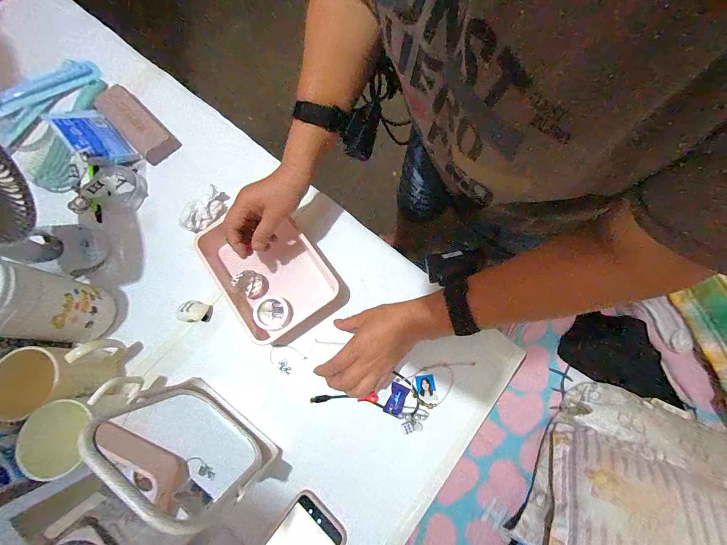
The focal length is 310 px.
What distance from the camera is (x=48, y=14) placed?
0.674 metres

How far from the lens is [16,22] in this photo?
0.656 m

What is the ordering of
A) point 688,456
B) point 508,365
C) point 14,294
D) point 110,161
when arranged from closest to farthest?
point 14,294 < point 508,365 < point 110,161 < point 688,456

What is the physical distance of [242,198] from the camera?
39.7 cm

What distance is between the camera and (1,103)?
58.7cm

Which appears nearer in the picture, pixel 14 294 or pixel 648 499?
pixel 14 294

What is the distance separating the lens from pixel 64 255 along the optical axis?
1.549 ft

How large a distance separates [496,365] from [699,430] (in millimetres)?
587

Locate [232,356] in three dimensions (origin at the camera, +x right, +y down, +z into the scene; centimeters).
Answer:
(-20.2, 13.0, 47.6)

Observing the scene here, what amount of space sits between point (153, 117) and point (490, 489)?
1009 mm

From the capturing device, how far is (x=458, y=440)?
435 millimetres

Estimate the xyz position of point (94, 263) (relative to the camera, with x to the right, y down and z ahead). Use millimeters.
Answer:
(-431, -15, 493)

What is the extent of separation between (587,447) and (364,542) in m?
0.471

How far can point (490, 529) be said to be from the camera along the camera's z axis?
0.648 metres

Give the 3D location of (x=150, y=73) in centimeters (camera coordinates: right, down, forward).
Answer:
(-42.8, -39.9, 61.7)

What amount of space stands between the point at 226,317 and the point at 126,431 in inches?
7.63

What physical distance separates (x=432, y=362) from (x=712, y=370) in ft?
2.256

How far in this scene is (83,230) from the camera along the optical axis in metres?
0.503

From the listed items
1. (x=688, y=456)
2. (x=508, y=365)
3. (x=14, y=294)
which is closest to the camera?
(x=14, y=294)

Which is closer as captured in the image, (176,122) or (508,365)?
(508,365)

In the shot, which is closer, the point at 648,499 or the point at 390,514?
the point at 390,514

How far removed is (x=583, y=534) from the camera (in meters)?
0.510

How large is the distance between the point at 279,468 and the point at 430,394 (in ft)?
0.765
